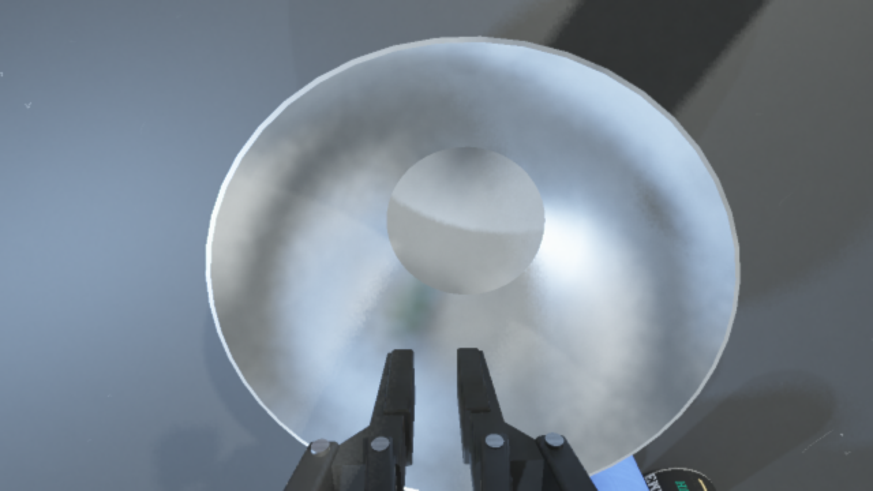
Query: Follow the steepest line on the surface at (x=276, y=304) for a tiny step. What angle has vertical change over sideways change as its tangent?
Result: 75°.
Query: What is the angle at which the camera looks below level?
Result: 65°.
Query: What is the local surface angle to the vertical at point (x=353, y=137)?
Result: 36°.
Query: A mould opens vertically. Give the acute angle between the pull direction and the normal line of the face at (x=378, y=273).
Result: 39°.
